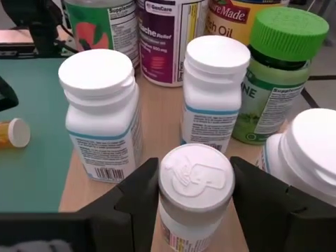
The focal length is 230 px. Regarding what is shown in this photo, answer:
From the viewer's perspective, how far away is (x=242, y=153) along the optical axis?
0.187m

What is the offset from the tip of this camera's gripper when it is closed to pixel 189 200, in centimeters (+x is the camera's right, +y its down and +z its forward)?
(-0.4, 1.0, -2.2)

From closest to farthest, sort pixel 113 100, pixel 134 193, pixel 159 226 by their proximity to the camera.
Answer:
pixel 134 193 < pixel 113 100 < pixel 159 226

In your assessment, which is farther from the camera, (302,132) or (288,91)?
(288,91)

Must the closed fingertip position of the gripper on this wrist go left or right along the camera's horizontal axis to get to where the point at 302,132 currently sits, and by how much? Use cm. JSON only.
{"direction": "right", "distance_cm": 4.5}

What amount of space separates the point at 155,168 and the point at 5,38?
672 millimetres

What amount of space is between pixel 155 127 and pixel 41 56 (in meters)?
0.458

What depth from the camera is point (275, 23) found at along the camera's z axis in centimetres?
13.6

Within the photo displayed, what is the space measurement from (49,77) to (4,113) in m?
0.117

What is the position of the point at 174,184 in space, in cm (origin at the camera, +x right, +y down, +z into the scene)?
(0.3, 2.3, 9.1)

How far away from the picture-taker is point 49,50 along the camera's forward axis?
0.523m

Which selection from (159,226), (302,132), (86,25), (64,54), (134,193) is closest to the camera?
(134,193)

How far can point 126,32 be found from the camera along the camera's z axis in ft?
0.678

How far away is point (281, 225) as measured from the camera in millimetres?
62

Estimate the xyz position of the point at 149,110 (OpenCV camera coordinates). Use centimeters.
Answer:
(-1.8, -1.5, 21.7)

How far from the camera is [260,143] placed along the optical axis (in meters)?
0.191

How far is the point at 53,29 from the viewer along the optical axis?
50.3 centimetres

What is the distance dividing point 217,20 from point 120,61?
125mm

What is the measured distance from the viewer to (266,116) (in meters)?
0.168

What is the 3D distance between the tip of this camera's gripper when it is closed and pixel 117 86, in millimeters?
56

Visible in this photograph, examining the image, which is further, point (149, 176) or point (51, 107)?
point (51, 107)

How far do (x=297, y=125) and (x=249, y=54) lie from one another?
0.193 feet

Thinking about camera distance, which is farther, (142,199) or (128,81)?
(128,81)

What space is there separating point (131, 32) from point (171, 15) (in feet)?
0.148

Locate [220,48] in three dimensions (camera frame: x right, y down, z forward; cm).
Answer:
(3.3, -4.8, 14.0)

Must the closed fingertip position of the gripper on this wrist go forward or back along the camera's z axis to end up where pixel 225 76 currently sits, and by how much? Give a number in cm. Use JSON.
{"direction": "forward", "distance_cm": 2.3}

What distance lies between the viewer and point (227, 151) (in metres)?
0.188
